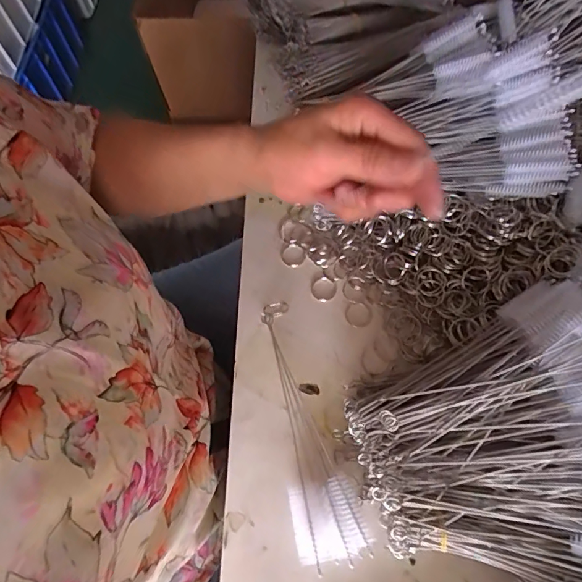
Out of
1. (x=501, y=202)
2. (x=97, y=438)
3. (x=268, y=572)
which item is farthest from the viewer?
(x=501, y=202)

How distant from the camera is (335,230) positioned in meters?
0.429

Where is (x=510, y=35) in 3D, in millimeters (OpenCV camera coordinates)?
(249, -291, 484)

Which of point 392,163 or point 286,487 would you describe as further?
point 286,487

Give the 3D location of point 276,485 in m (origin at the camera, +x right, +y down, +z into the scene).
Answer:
(-0.011, 0.152, 0.332)

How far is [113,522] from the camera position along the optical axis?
0.202 meters

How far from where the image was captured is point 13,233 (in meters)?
0.220

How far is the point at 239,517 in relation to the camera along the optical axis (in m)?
0.330

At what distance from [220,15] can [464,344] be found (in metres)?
1.021

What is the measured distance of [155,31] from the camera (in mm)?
766

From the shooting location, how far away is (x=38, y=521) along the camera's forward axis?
174 millimetres

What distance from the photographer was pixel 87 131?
34.7 centimetres

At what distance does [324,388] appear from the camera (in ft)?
1.213

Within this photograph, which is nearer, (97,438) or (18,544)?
(18,544)

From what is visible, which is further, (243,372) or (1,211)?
(243,372)

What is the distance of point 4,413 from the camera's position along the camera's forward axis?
17.5cm

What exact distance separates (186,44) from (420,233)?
2.122 ft

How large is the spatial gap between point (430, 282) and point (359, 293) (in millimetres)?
65

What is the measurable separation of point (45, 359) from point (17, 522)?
2.62 inches

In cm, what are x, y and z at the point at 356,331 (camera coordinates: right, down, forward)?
(6.0, 3.7, 39.0)

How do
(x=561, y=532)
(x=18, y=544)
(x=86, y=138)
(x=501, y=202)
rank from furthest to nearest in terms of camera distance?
(x=501, y=202) > (x=86, y=138) > (x=561, y=532) > (x=18, y=544)

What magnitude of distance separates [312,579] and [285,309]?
0.209 m

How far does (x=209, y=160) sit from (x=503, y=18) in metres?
0.400
